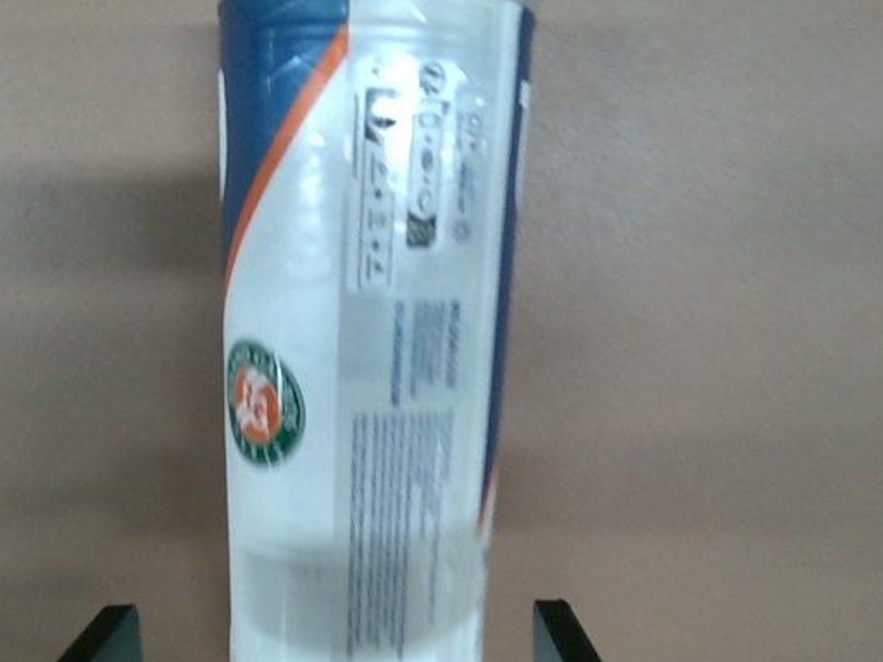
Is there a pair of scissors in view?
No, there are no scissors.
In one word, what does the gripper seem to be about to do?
Grasping
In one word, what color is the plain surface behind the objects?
Brown
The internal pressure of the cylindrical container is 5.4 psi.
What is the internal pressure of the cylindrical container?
The internal pressure of the cylindrical container is 5.4 psi.
Lateral offset, tool tip to the can at (359, 350)?
0.6 centimeters to the right
